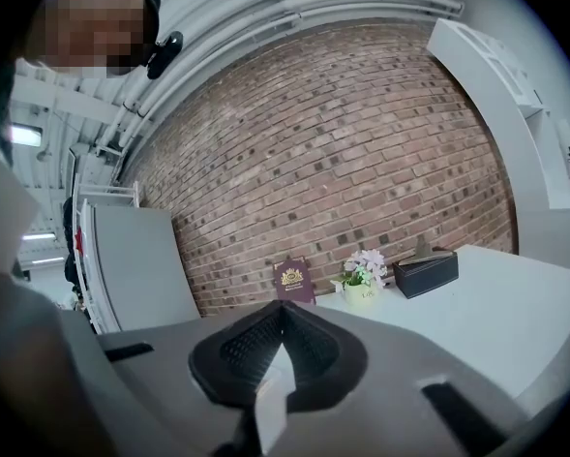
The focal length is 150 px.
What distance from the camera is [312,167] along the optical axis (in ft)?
2.084

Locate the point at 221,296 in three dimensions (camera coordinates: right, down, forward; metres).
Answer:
(-0.402, 0.433, 0.825)

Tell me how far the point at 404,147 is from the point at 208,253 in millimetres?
1191

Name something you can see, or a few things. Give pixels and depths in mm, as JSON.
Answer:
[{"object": "brick wall", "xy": [357, 149], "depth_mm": 571}]

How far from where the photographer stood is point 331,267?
633 millimetres

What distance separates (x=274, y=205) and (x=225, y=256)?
0.413 metres

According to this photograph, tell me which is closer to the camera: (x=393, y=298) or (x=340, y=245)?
(x=393, y=298)

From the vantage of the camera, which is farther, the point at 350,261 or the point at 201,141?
the point at 201,141

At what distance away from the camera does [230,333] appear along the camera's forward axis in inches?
2.31

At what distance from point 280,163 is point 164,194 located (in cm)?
99.6

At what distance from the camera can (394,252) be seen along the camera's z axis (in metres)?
0.549

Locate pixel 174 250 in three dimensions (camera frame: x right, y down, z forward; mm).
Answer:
(-713, 143, 801)

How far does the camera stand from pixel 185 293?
77.0 cm

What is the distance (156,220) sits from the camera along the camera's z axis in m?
0.725

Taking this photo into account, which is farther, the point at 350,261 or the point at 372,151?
the point at 372,151

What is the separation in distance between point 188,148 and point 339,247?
117.8cm

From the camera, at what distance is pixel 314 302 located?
539mm

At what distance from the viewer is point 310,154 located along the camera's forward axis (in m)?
0.633
